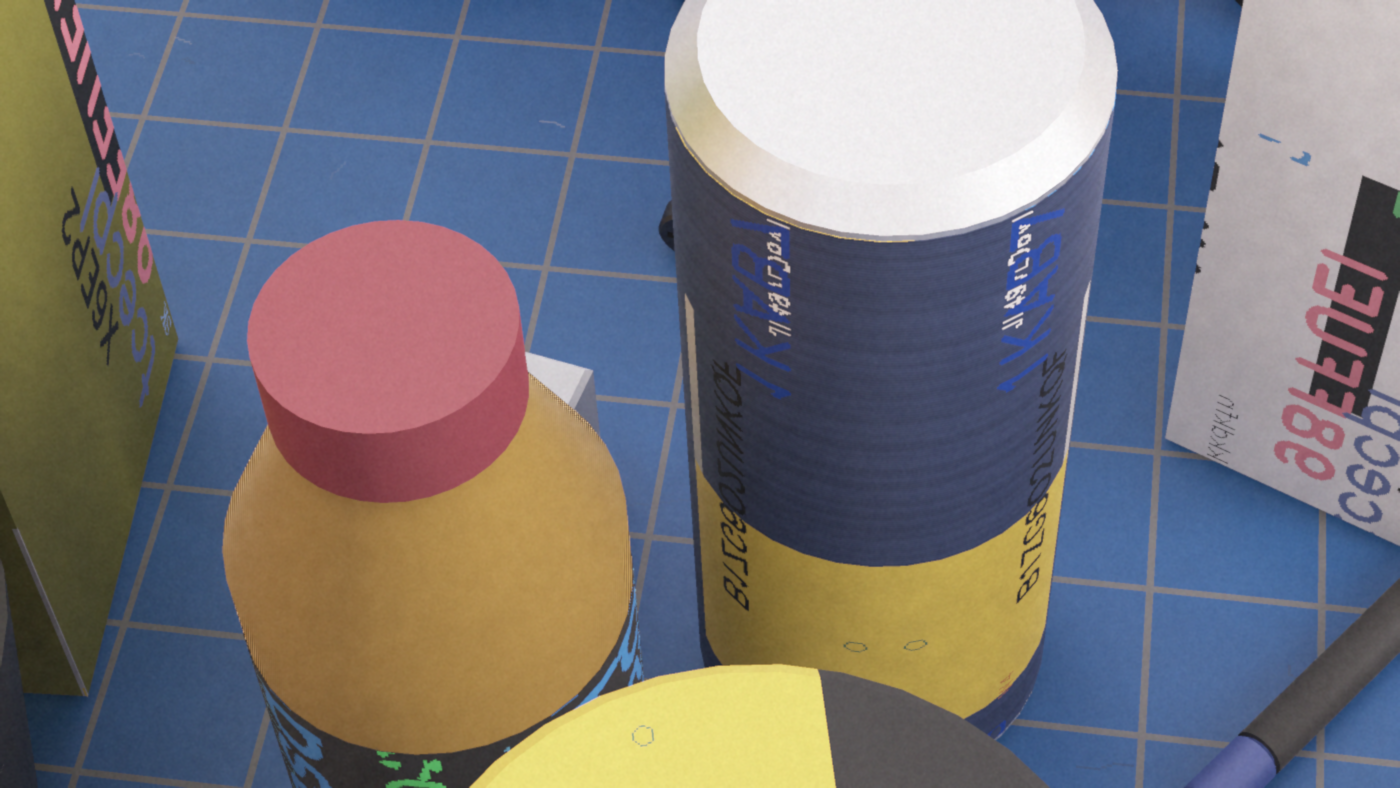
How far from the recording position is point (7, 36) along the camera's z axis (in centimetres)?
36.5

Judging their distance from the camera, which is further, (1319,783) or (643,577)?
(643,577)

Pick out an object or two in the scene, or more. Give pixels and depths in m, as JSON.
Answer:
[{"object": "bottle", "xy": [419, 519], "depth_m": 0.299}]

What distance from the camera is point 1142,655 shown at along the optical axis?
414 millimetres

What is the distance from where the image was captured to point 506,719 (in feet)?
1.045

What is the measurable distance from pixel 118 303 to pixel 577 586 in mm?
138

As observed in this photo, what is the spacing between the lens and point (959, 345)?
0.315m

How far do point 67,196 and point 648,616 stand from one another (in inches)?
4.34

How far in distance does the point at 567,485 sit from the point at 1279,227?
0.129 metres

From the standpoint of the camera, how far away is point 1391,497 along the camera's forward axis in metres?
0.416

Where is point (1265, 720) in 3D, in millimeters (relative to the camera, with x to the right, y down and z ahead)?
(84, 49, 398)

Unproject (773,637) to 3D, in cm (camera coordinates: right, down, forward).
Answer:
(1.0, 3.4, 37.3)

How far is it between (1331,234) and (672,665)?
12.0cm

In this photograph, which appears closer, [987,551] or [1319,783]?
[987,551]

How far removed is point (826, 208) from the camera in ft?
0.978

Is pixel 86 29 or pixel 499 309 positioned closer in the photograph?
pixel 499 309

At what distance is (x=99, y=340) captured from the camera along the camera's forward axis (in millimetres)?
413

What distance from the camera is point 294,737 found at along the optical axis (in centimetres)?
33.2
